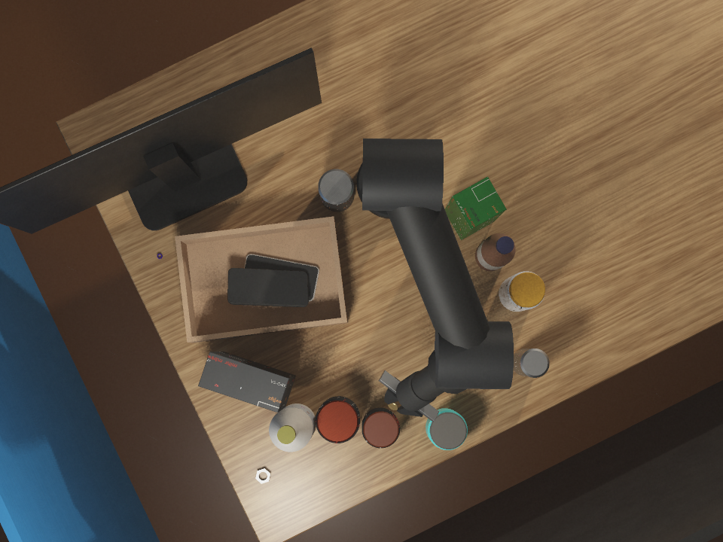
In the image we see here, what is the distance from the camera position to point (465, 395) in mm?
2182

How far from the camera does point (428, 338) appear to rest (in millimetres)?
2190

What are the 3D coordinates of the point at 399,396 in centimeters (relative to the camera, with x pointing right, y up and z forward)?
(6.3, -20.9, 189.1)

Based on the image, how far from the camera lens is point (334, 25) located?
7.325ft

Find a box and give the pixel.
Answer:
(474, 208)

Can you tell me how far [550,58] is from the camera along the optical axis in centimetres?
222.8

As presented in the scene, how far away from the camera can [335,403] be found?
205.3 centimetres

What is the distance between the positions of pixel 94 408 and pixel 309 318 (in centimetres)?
88.2

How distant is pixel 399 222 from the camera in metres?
1.635

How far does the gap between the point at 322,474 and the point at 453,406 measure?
0.282 metres

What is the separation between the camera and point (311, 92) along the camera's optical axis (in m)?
2.029

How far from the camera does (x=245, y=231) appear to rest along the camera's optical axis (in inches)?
83.82

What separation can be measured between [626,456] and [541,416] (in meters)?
0.361

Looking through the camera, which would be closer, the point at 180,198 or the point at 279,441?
the point at 279,441

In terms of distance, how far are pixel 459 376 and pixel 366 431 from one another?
0.408 meters

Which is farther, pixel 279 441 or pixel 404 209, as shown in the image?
pixel 279 441

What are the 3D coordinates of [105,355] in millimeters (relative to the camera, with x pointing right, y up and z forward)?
(-642, -212, 2845)

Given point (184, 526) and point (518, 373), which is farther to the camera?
point (184, 526)

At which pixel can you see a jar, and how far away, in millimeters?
[522,291], 2044 millimeters
